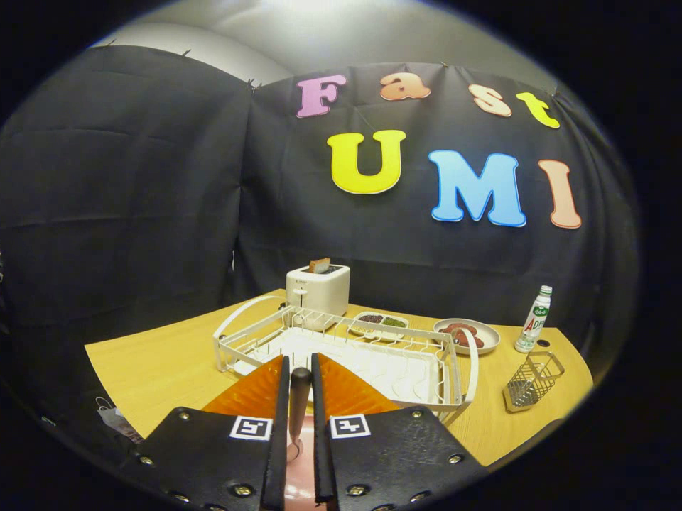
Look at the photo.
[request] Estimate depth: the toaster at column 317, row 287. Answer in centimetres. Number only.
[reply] 56.3
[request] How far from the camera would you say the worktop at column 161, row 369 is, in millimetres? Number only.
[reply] 294
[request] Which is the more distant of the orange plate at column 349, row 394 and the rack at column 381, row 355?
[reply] rack
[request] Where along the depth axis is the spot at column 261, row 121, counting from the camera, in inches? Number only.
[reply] 41.5
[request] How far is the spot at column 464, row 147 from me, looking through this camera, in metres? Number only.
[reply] 0.727
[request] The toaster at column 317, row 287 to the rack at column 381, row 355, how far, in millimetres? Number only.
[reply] 240
